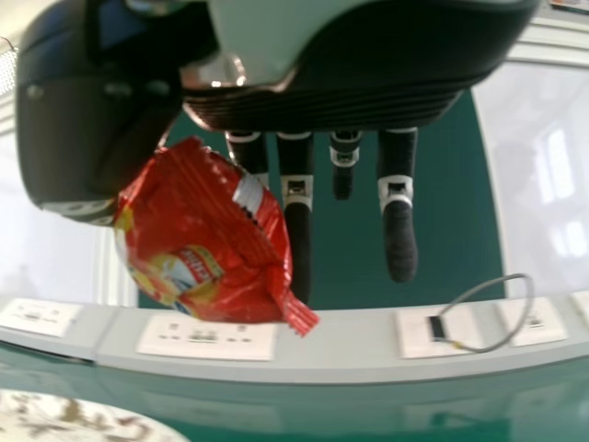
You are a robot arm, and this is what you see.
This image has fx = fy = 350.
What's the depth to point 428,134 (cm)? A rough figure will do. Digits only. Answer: 58
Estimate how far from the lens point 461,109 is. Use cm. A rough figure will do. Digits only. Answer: 58
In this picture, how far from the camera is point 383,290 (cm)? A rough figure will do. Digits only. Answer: 56
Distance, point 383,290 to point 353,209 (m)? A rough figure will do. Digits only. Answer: 0.14
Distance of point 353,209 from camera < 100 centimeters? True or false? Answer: True
